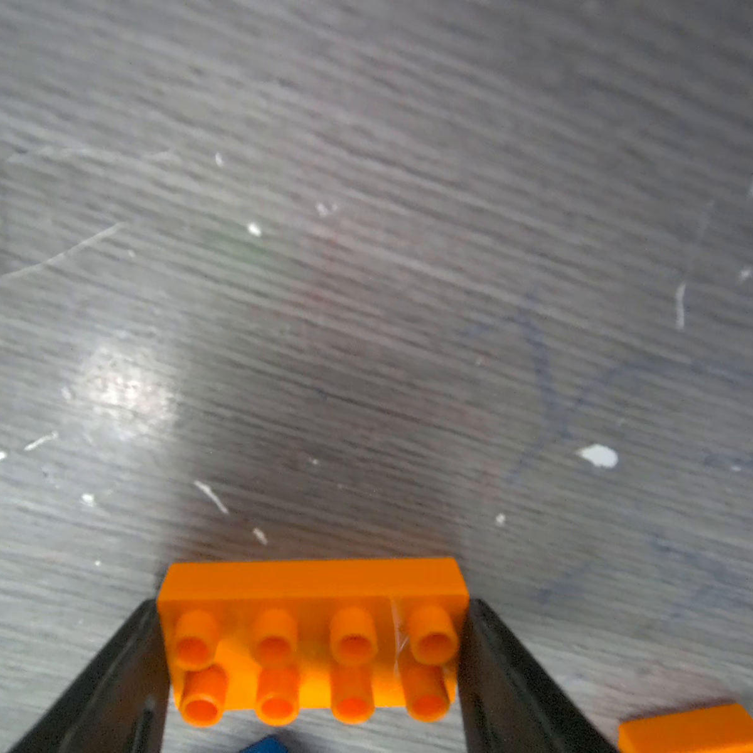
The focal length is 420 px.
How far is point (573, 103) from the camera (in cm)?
6.3
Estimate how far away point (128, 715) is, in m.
0.072
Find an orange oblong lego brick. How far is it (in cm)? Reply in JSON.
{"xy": [328, 634], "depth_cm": 8.6}
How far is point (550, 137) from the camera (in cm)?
6.5
